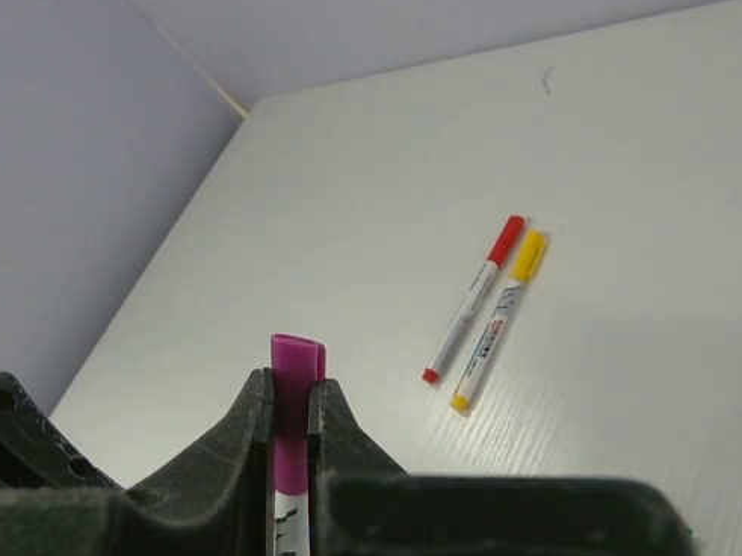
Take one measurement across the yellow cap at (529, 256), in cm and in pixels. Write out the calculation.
Real size ≈ 3.8 cm
Endpoints: (520, 280), (539, 232)
Size in pixels = √((539 - 520)² + (280 - 232)²) = 52 px
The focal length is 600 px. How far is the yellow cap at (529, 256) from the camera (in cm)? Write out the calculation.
Depth = focal length · real size / size in pixels = 600 · 3.8 / 52 = 43.8 cm
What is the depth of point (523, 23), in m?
0.55
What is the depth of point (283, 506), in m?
0.15
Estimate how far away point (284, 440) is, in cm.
14.6
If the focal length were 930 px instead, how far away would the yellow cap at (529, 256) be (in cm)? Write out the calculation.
Depth = focal length · real size / size in pixels = 930 · 3.8 / 52 = 68.0 cm
